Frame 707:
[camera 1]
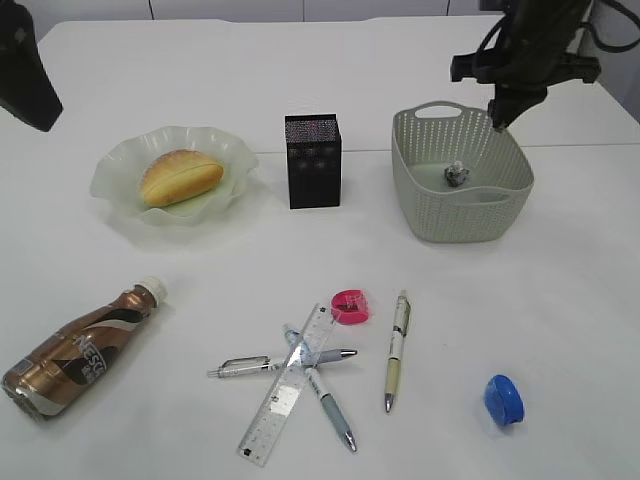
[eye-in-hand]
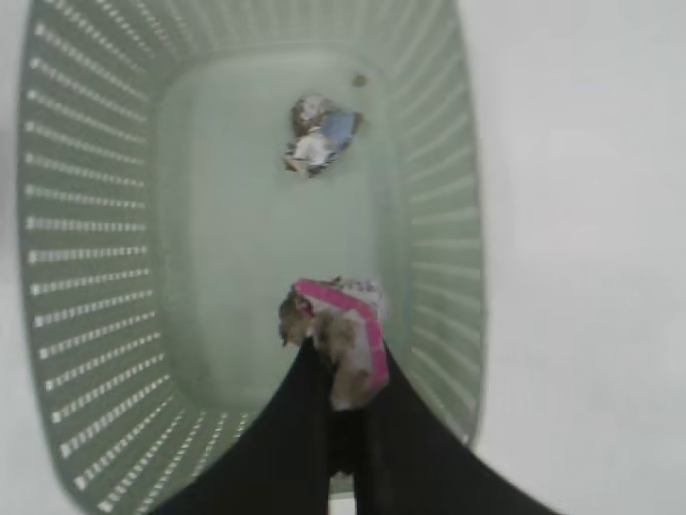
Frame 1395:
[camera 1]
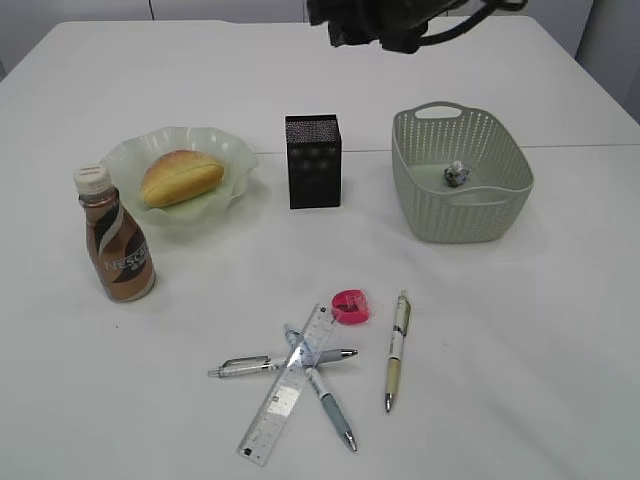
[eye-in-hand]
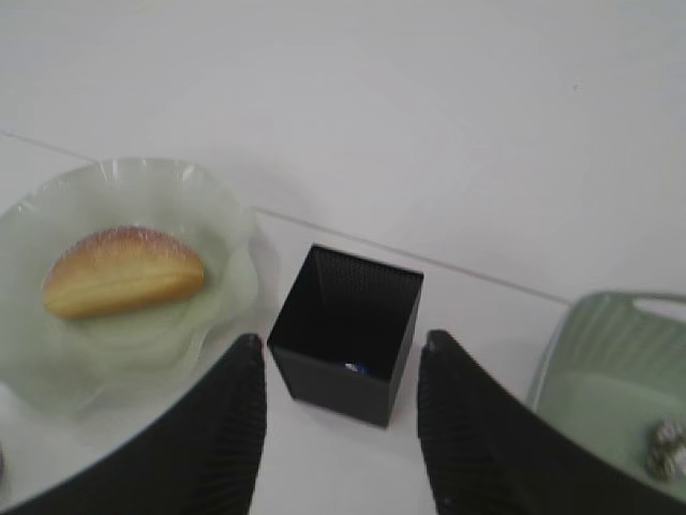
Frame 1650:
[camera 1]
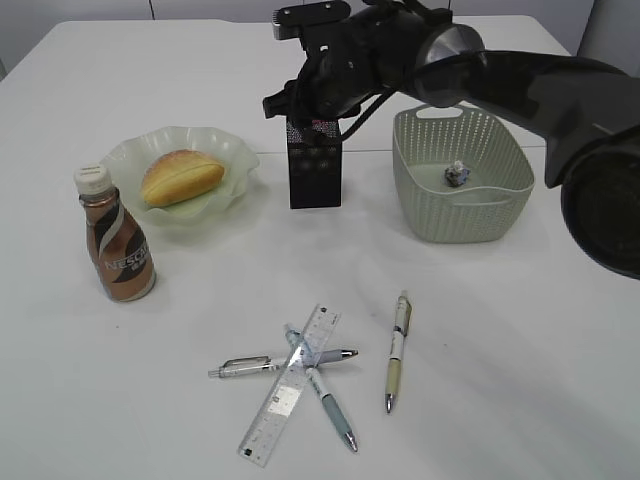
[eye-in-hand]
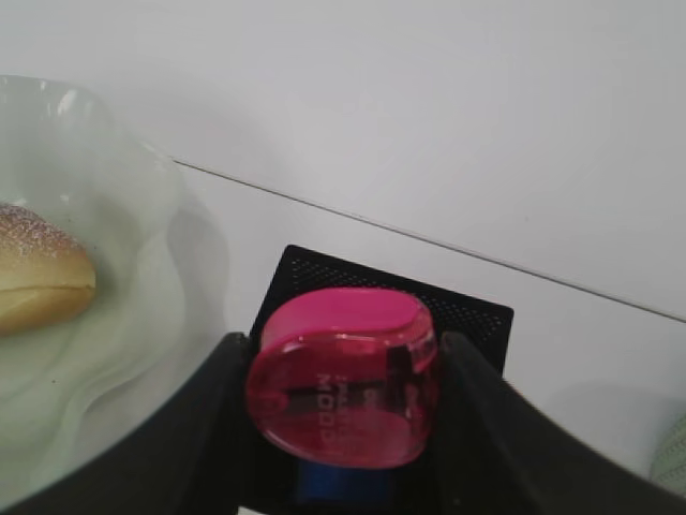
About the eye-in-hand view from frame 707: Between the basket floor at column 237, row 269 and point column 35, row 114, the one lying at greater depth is the basket floor at column 237, row 269.
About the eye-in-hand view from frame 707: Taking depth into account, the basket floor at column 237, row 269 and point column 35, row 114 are eleven centimetres apart.
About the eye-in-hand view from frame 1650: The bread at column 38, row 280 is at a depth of twenty-two centimetres.
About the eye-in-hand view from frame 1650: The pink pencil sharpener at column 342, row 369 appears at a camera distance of ten centimetres.
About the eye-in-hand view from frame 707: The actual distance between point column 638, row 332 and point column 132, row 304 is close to twenty-five centimetres.
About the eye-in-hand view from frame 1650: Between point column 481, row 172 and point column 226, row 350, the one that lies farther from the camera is point column 481, row 172.
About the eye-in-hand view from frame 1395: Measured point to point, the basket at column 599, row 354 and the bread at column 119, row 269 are thirty-four centimetres apart.
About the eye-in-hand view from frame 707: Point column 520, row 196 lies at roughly twenty-seven centimetres from the camera.
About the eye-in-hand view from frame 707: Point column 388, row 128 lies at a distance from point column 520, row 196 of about eight centimetres.
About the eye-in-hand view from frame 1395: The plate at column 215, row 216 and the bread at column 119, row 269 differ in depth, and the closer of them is the bread.
